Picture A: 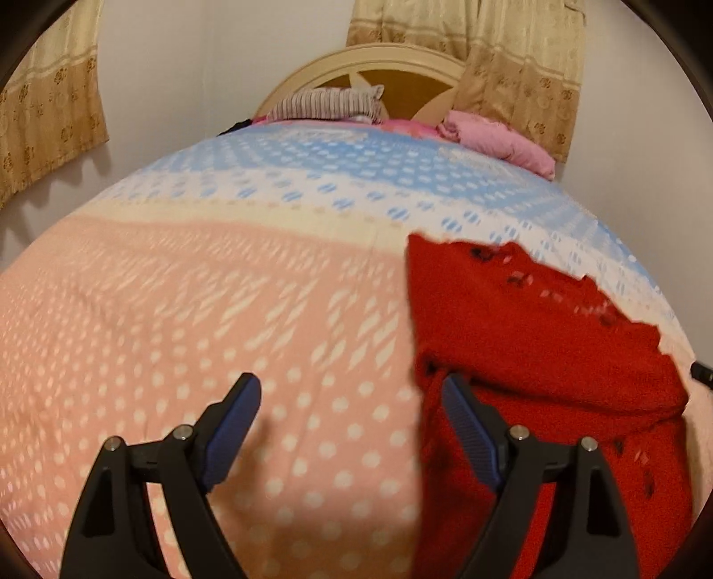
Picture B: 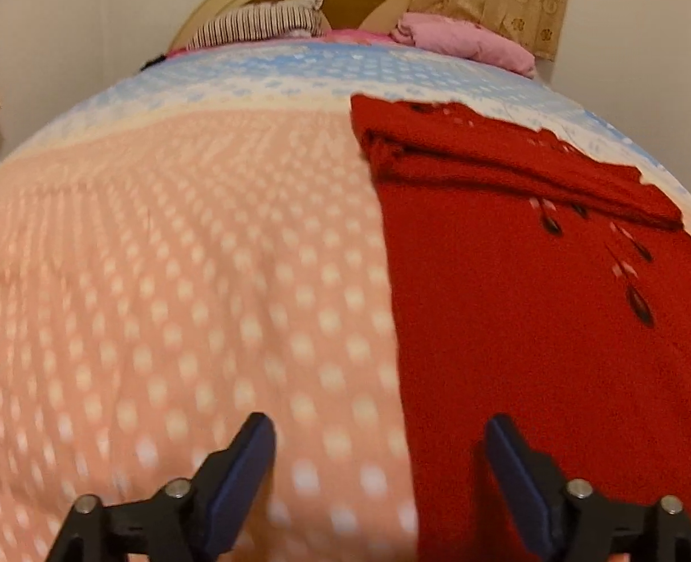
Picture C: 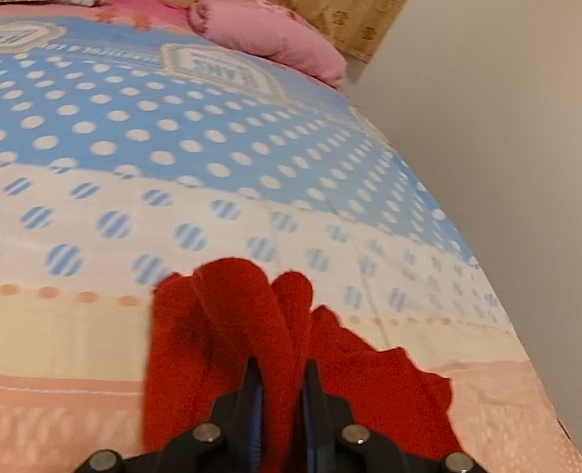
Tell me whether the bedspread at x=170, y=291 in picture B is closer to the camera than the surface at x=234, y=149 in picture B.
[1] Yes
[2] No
1
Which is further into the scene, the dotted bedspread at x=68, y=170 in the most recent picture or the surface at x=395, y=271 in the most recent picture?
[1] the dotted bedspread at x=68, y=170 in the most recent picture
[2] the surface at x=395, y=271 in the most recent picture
2
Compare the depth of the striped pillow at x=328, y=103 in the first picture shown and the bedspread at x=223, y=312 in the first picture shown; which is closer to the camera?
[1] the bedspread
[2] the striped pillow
1
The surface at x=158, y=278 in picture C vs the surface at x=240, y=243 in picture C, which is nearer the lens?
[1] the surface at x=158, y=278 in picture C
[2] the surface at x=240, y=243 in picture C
1
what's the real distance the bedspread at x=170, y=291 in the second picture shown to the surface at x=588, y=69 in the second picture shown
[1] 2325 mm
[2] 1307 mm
1
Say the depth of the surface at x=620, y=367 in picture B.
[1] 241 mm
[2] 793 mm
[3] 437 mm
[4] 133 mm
4
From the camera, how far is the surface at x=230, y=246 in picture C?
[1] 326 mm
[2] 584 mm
1
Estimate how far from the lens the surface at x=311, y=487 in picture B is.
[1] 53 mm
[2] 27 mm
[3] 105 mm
3
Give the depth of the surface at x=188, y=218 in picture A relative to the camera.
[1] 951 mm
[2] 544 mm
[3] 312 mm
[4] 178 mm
3
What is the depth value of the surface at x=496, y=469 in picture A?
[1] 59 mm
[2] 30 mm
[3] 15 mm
1
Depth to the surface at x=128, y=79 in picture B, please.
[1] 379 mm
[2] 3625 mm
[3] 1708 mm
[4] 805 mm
4
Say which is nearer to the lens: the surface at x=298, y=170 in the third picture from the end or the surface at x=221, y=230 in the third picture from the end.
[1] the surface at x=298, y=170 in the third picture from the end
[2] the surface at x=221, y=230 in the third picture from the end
2
